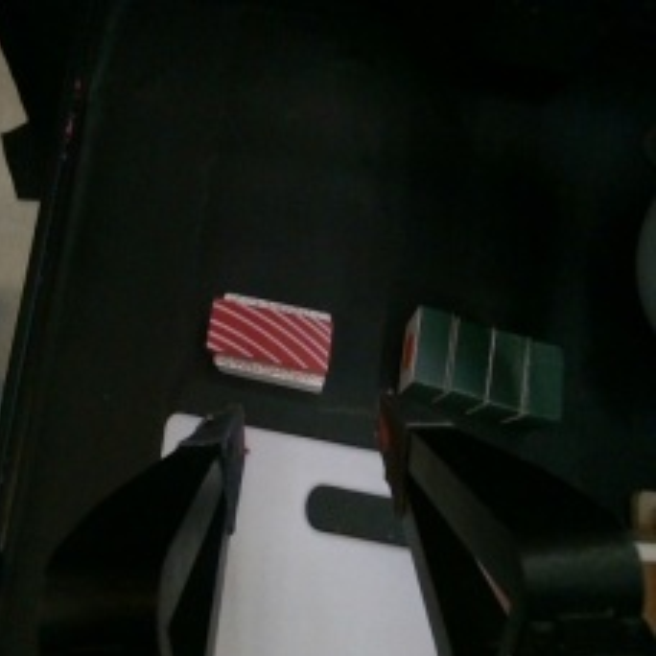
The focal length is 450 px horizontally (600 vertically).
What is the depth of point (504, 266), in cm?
32.4
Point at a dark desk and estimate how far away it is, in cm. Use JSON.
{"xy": [125, 317], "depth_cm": 31.4}
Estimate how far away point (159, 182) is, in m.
0.332
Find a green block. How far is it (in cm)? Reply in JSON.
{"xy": [481, 366], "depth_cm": 27.1}
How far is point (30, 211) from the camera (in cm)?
107.3
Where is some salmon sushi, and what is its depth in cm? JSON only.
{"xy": [274, 338], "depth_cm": 28.3}
